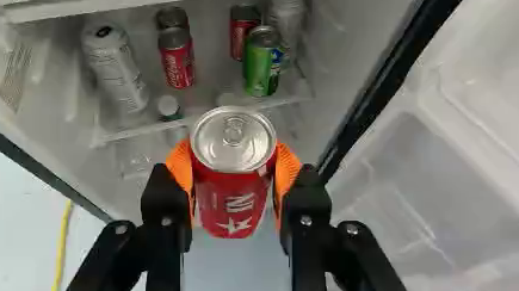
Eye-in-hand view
distance the red can at (234, 196) and the green can at (261, 62)
Answer in millimetres. Number only.
305
How big is the green can at (261, 62) along its longest side, in millimetres? Number only.
125
Before I do anything, I need to know how wide the green can at (261, 62) is. Answer in millimetres. Number only.
64
Do you think the green can at (261, 62) or the red can at (234, 196) is closer to the camera?
red can
